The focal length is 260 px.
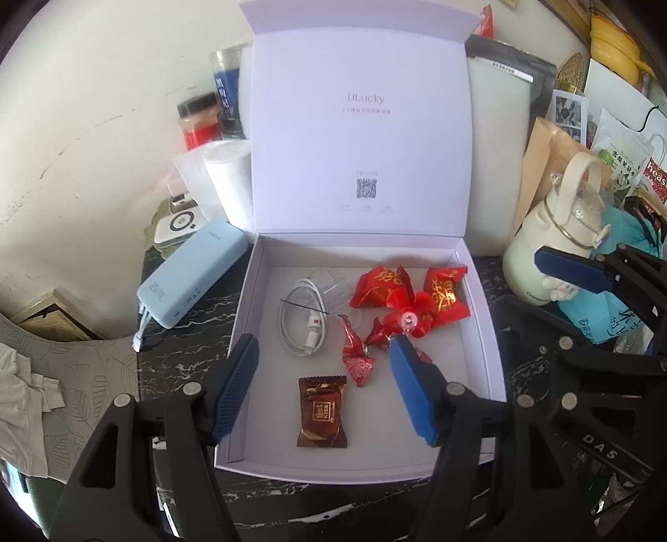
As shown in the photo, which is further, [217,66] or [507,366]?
[217,66]

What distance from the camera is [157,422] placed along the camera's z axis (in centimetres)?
5.6

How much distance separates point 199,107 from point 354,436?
429 mm

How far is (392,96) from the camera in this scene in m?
0.199

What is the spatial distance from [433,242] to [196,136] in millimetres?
343

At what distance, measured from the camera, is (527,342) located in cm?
22.2

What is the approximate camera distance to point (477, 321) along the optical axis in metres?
0.215

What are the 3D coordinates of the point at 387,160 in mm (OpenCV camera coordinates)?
(60, -102, 224)

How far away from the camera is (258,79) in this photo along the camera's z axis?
19.6 centimetres

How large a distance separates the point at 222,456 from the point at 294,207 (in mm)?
228

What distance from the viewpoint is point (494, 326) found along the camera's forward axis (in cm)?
24.6

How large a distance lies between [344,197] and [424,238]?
9.5cm

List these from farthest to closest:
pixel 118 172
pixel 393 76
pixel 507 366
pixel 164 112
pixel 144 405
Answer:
pixel 118 172 → pixel 164 112 → pixel 507 366 → pixel 393 76 → pixel 144 405

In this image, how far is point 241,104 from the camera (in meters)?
0.214

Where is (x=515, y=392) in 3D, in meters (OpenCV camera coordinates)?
(0.206, 0.135, 0.195)

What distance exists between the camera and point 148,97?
10.12 inches

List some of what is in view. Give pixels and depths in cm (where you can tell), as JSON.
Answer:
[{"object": "coiled white cable", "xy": [302, 321]}, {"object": "pale blue power bank", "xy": [192, 279], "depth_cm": 26.4}, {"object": "teal bag", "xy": [605, 317]}, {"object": "open lilac box", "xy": [272, 389], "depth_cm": 21.7}, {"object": "brown candy", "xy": [322, 411], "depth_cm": 19.2}, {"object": "small red pinwheel", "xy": [407, 319], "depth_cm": 22.0}]

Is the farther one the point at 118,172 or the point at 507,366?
the point at 118,172
